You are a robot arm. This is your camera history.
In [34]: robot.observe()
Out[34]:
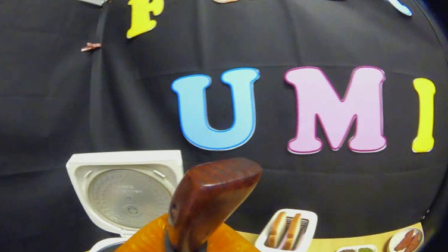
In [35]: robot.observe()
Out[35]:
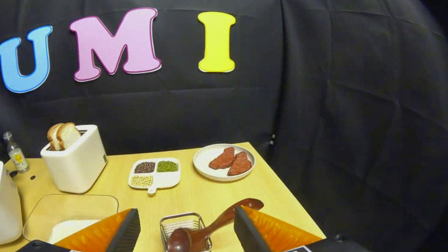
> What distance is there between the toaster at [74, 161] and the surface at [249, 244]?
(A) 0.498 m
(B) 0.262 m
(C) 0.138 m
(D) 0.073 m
A
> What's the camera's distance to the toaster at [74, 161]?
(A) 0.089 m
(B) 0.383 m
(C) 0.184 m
B
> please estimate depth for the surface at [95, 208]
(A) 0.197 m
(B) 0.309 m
B
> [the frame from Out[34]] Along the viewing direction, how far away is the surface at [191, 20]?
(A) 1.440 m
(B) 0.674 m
B
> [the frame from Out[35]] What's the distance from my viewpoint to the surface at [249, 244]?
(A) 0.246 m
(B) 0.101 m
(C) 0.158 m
B
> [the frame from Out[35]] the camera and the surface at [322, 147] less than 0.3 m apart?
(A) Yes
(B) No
B
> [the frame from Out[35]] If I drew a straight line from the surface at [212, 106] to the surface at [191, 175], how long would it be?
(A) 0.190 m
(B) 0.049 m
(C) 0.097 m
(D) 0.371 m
D
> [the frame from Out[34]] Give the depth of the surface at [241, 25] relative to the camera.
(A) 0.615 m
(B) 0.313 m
A
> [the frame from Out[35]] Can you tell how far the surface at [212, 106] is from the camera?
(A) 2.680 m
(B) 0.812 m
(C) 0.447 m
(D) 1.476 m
B
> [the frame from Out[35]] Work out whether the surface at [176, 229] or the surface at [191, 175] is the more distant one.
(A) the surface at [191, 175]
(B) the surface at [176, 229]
A
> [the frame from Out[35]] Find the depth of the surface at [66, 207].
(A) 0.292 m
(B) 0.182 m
A
